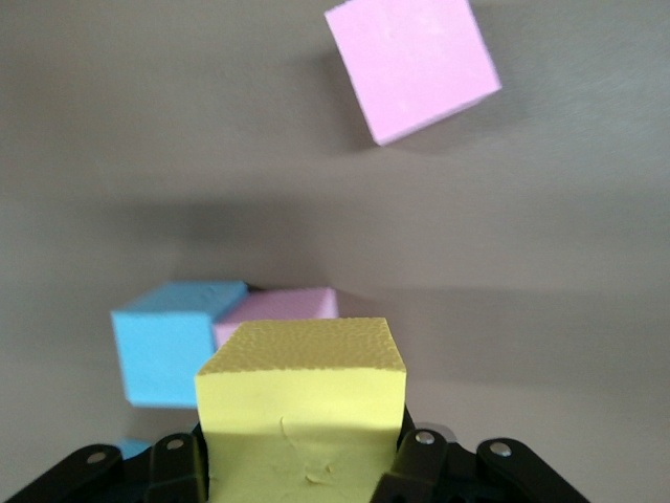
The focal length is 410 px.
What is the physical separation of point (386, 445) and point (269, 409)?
0.036m

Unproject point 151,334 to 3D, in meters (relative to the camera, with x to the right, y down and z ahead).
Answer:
(-0.103, 0.045, 0.223)

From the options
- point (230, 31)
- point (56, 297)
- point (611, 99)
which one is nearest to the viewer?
point (611, 99)

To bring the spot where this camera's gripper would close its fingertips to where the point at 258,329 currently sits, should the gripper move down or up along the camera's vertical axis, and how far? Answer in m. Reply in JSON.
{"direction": "up", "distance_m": 0.030}

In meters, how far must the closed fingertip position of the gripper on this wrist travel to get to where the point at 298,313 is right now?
0.077

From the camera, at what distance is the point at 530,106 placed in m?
0.230

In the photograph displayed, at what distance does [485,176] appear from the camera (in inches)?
9.54

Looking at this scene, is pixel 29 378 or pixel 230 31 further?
pixel 29 378

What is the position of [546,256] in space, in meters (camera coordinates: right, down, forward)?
(0.128, 0.002, 0.247)

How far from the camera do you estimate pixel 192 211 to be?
0.901 ft

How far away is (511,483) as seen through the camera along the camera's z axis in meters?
0.093

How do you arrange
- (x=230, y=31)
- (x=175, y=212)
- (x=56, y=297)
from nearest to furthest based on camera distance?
1. (x=230, y=31)
2. (x=175, y=212)
3. (x=56, y=297)

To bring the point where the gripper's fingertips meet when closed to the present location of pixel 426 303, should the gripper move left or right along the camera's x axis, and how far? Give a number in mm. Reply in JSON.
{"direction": "right", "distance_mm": 69}

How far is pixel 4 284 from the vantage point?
1.031 ft

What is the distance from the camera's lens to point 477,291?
258 millimetres

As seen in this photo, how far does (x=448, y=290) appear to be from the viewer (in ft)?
0.856

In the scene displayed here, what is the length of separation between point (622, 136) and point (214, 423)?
253 millimetres

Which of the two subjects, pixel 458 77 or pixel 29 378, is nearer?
pixel 458 77

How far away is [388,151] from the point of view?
0.247 meters

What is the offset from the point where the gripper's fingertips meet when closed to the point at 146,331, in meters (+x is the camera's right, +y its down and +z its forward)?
(-0.095, -0.016, 0.059)

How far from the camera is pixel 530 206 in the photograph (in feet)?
0.794

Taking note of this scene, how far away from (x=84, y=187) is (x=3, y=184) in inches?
2.62

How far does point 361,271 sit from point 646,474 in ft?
0.764

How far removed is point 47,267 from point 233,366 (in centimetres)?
26.8

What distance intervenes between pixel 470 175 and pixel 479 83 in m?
0.072

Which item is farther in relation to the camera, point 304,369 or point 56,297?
point 56,297

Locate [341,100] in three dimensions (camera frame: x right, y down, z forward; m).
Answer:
(0.002, -0.092, 0.244)
